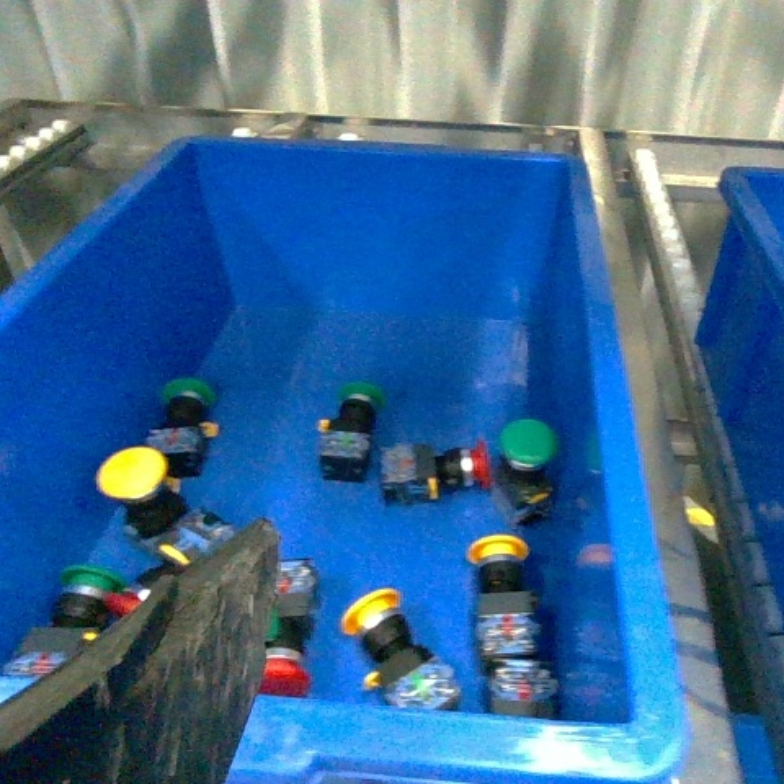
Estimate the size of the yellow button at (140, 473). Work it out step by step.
True size ≈ 4.2 cm
Endpoints: (97, 473), (165, 473)
Apparent size = 165 - 97 = 68 px
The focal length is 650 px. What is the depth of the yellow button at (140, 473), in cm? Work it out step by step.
Depth = focal length * true size / apparent size = 650 * 4.2 / 68 = 40.1 cm
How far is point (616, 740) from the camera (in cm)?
19.6
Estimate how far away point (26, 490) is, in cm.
37.2
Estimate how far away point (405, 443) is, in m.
0.528
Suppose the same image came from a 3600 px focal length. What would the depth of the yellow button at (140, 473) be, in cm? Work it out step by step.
Depth = focal length * true size / apparent size = 3600 * 4.2 / 68 = 222.4 cm
